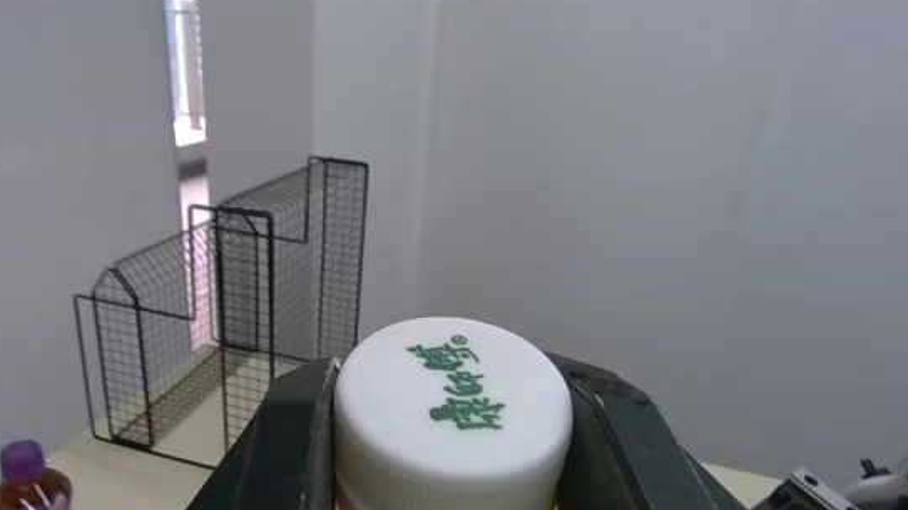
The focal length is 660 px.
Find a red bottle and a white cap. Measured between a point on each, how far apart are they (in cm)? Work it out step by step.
Red bottle: at (29, 507), depth ≈ 48.8 cm
White cap: at (452, 410), depth ≈ 8.2 cm
Gap in the image plane ≈ 29.8 cm
Depth gap = 48.8 - 8.2 = 40.6 cm
Distance = √(gap in the image plane² + depth gap²) = √(29.8² + 40.6²) = 50.4 cm
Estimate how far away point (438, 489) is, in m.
0.074
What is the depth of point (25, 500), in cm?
48.9
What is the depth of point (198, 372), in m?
0.893
